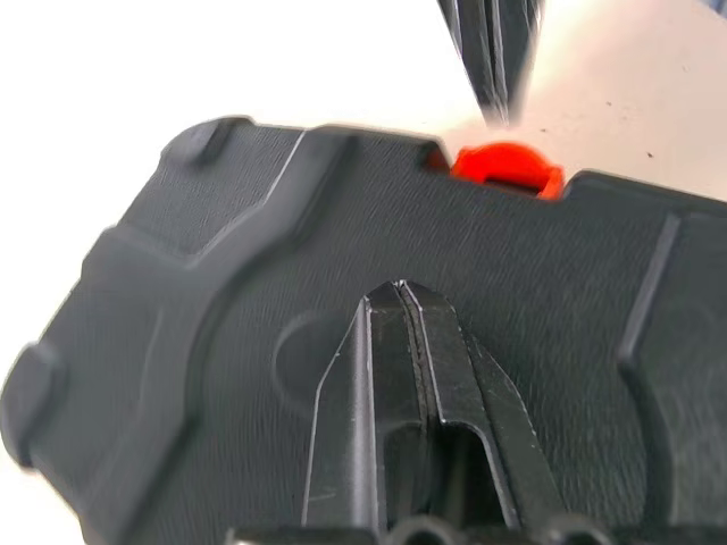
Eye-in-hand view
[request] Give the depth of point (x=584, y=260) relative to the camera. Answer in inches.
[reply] 3.9 in
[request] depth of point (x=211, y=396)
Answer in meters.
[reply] 0.117 m
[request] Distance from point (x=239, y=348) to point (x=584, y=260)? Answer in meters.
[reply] 0.088 m
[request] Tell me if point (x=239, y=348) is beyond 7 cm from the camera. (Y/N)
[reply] Y
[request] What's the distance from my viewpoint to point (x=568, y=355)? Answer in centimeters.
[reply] 9.2 cm
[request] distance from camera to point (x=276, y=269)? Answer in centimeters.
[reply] 12.8 cm
